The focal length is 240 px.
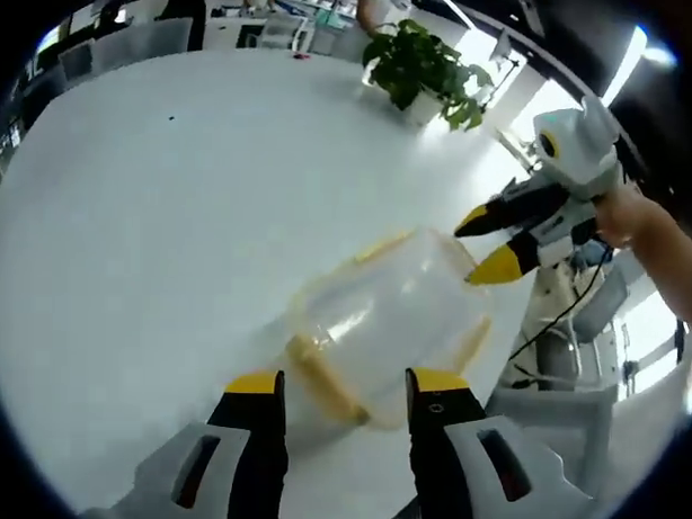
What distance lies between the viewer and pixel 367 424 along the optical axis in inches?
6.68

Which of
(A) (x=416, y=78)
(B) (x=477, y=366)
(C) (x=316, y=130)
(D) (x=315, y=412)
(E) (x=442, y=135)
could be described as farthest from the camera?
(E) (x=442, y=135)

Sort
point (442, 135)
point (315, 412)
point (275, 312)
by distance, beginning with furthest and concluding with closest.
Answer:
point (442, 135) → point (275, 312) → point (315, 412)

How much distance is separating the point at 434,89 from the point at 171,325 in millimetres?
675

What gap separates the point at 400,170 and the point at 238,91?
0.371 m

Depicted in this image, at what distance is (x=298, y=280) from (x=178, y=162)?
217 millimetres

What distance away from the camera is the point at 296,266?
0.225 meters

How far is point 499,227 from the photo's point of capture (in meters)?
0.218

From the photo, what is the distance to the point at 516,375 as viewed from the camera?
120.8 centimetres

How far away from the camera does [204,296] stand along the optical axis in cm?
17.4

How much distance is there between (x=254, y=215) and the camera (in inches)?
9.21

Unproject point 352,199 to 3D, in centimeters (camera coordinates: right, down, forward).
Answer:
(0.8, -7.8, 30.5)

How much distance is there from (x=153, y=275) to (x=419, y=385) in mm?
217

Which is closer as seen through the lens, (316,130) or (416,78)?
(316,130)

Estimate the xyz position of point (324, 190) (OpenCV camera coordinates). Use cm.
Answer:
(-2.8, -8.7, 29.3)

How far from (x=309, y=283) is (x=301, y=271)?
0.013 m

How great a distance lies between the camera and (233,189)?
240 millimetres

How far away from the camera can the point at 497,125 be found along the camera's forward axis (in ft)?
11.638

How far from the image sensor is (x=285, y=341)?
0.184 meters

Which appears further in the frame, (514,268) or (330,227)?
(330,227)

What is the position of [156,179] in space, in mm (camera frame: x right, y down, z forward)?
(-223, -94, 203)

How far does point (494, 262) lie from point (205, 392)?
25.3cm

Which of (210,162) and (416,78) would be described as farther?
(416,78)
